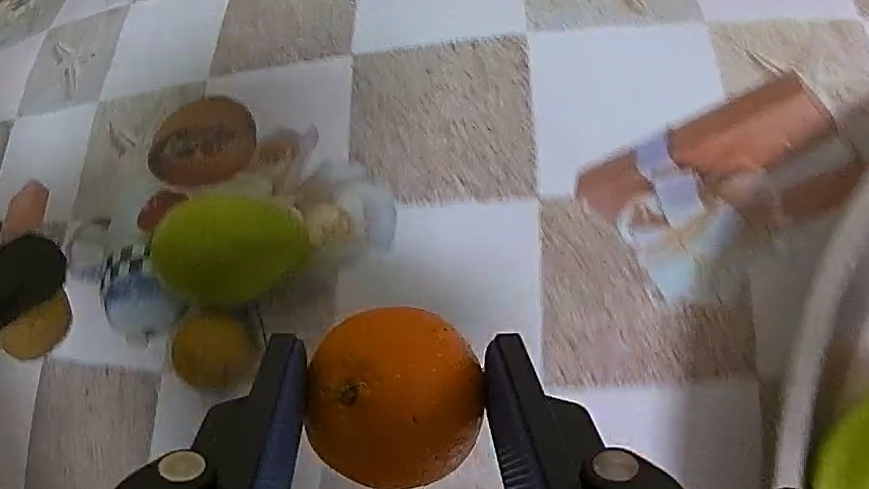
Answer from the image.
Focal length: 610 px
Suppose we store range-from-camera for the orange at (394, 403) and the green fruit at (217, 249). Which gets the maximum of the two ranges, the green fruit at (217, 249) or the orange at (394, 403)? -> The green fruit
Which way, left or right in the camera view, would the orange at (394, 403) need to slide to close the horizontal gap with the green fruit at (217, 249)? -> Left
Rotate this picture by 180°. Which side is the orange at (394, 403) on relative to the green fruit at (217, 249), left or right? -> Left
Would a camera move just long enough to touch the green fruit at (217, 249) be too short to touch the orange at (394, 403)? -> No
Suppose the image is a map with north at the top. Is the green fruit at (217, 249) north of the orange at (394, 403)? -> Yes
